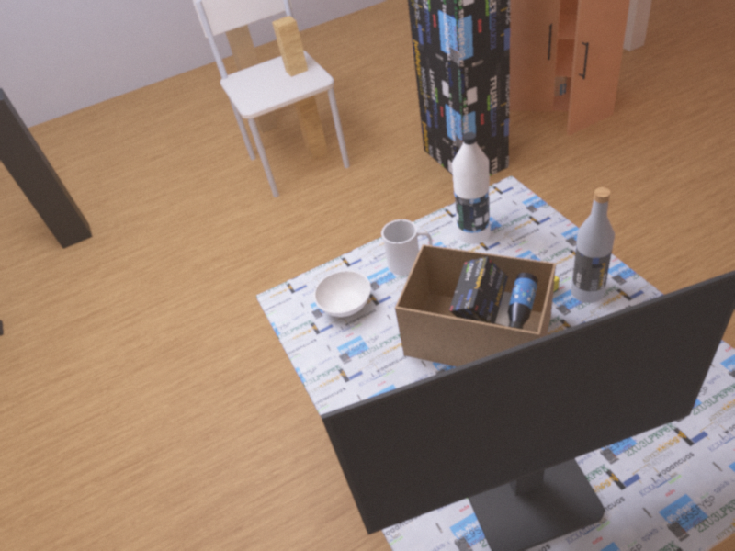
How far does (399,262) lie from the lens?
154.8 cm

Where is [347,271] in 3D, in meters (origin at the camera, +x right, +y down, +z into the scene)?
(-0.051, -0.011, 1.553)

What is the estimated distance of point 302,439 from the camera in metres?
1.978

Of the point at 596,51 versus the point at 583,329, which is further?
the point at 596,51

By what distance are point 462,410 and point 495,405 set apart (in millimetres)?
53

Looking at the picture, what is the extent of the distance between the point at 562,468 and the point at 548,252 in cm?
59.9

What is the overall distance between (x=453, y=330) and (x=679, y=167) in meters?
1.870

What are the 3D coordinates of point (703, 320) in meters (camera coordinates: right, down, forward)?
(0.484, 0.064, 0.873)

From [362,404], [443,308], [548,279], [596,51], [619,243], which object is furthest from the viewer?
[596,51]

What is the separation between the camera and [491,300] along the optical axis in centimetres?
126.2

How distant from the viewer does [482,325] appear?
3.998 ft

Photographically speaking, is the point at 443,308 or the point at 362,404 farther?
the point at 443,308

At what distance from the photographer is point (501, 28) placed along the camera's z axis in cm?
230.7

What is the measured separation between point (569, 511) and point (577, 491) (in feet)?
0.135

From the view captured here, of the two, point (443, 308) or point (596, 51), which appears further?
point (596, 51)

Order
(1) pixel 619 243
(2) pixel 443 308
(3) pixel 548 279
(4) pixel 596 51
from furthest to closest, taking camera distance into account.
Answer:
(4) pixel 596 51 > (1) pixel 619 243 > (2) pixel 443 308 > (3) pixel 548 279

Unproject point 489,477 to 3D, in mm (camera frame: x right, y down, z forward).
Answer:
(204, 337, 1014)

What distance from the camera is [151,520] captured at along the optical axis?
1865 mm

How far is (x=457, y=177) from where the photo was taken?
1488 millimetres

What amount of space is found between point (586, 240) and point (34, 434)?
1.975 metres

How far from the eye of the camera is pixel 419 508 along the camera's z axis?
1.016 meters

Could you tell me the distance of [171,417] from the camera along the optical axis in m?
2.120

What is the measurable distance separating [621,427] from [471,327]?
336 millimetres
